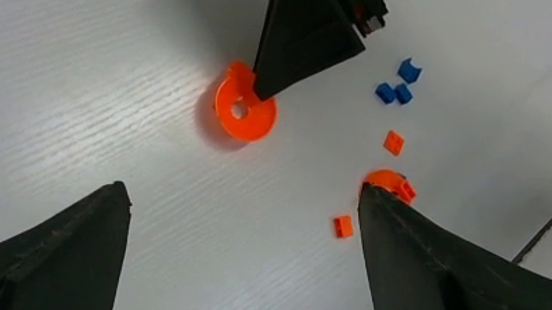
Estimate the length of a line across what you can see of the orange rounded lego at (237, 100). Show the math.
Physical size: about 4.6 cm
Opposite edges: (223, 81), (264, 136)
Size in pixels = sqrt((264 - 223)^2 + (136 - 81)^2) = 69 px
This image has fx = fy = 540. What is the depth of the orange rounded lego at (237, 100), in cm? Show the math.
Distance from the camera = focal length * physical size / size in pixels = 540 * 4.6 / 69 = 36.0 cm
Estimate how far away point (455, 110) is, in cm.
50.3
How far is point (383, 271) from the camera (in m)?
0.121
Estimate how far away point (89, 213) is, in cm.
12.1
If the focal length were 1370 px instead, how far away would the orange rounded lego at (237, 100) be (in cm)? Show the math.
Distance from the camera = focal length * physical size / size in pixels = 1370 * 4.6 / 69 = 91.3 cm
